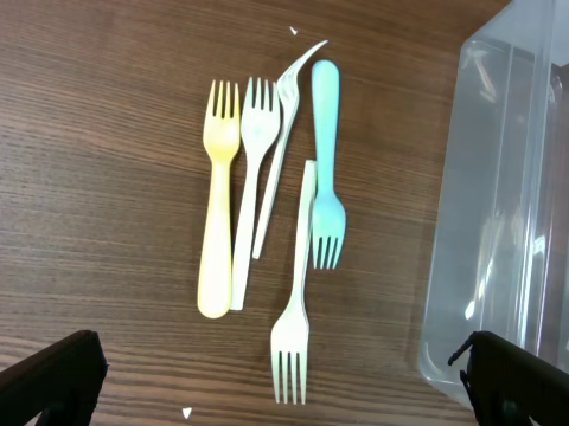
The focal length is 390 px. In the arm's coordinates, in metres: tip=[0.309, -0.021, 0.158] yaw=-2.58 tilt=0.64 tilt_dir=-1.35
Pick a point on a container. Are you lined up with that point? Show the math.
Container: pixel (560, 101)
Going straight down, the gripper lands at: (224, 297)
Error right in the image ≈ 0.305 m
Error up in the image ≈ 0.178 m
Image right, in the arm's axes = (cos(yaw), sin(yaw)) = (cos(-2.58), sin(-2.58)) = (-0.846, -0.533)
Image up, in the arm's axes = (-sin(yaw), cos(yaw)) = (0.533, -0.846)
Move = error right × image right + error up × image up = 0.305 × (-0.846, -0.533) + 0.178 × (0.533, -0.846) = (-0.163, -0.313) m
Goal = tip + move = (0.309, -0.021) + (-0.163, -0.313) = (0.146, -0.334) m
Distance to move = √((-0.163)² + (-0.313)²) = 0.353 m
Lined up (within 0.02 m)? 0.353 ≥ 0.02, so no
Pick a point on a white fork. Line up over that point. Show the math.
White fork: pixel (291, 330)
Going straight down, the gripper lands at: (224, 297)
Error right in the image ≈ 0.046 m
Error up in the image ≈ -0.023 m
Image right, in the arm's axes = (cos(yaw), sin(yaw)) = (cos(-2.58), sin(-2.58)) = (-0.846, -0.533)
Image up, in the arm's axes = (-sin(yaw), cos(yaw)) = (0.533, -0.846)
Move = error right × image right + error up × image up = 0.046 × (-0.846, -0.533) + (-0.023) × (0.533, -0.846) = (-0.051, -0.005) m
Goal = tip + move = (0.309, -0.021) + (-0.051, -0.005) = (0.258, -0.026) m
Distance to move = √((-0.051)² + (-0.005)²) = 0.051 m
Lined up before moving (within 0.02 m)? 0.051 ≥ 0.02, so no
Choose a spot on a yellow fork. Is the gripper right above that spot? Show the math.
Yellow fork: pixel (222, 120)
Going straight down, the gripper lands at: (224, 297)
Error right in the image ≈ -0.006 m
Error up in the image ≈ 0.122 m
Image right, in the arm's axes = (cos(yaw), sin(yaw)) = (cos(-2.58), sin(-2.58)) = (-0.846, -0.533)
Image up, in the arm's axes = (-sin(yaw), cos(yaw)) = (0.533, -0.846)
Move = error right × image right + error up × image up = -0.006 × (-0.846, -0.533) + 0.122 × (0.533, -0.846) = (0.070, -0.100) m
Goal = tip + move = (0.309, -0.021) + (0.070, -0.100) = (0.379, -0.121) m
Distance to move = √(0.070² + (-0.100)²) = 0.122 m
Lined up (within 0.02 m)? 0.122 ≥ 0.02, so no
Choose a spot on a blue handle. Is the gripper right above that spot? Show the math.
Blue handle: pixel (325, 82)
Going straight down, the gripper lands at: (224, 297)
Error right in the image ≈ 0.069 m
Error up in the image ≈ 0.160 m
Image right, in the arm's axes = (cos(yaw), sin(yaw)) = (cos(-2.58), sin(-2.58)) = (-0.846, -0.533)
Image up, in the arm's axes = (-sin(yaw), cos(yaw)) = (0.533, -0.846)
Move = error right × image right + error up × image up = 0.069 × (-0.846, -0.533) + 0.160 × (0.533, -0.846) = (0.027, -0.172) m
Goal = tip + move = (0.309, -0.021) + (0.027, -0.172) = (0.336, -0.193) m
Distance to move = √(0.027² + (-0.172)²) = 0.174 m
Lined up (within 0.02 m)? 0.174 ≥ 0.02, so no
